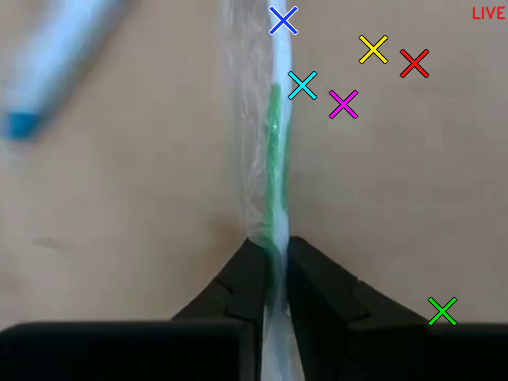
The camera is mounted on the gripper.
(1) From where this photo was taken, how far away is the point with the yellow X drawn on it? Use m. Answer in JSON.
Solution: {"value_m": 0.095}
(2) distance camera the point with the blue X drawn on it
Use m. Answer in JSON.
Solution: {"value_m": 0.095}
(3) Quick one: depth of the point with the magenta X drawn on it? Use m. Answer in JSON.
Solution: {"value_m": 0.094}
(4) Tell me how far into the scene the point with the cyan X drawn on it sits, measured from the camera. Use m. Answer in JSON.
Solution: {"value_m": 0.094}
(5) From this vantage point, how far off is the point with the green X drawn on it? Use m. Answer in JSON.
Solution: {"value_m": 0.095}
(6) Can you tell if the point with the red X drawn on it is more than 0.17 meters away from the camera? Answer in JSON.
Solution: {"value": false}
